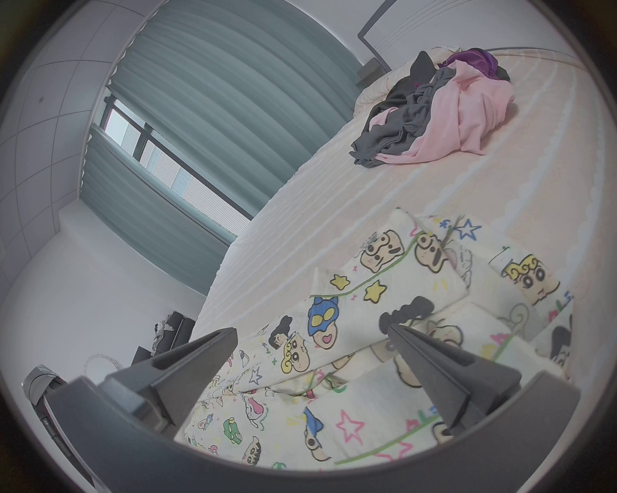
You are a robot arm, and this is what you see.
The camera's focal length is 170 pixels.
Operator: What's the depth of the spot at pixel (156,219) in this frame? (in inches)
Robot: 60.7
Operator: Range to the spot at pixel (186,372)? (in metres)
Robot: 0.045
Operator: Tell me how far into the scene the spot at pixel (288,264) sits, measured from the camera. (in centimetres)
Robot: 36.4
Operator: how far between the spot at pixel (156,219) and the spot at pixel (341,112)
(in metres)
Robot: 2.291
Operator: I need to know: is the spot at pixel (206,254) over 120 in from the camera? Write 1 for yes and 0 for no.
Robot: 0
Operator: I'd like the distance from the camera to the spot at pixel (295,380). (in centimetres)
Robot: 16.1
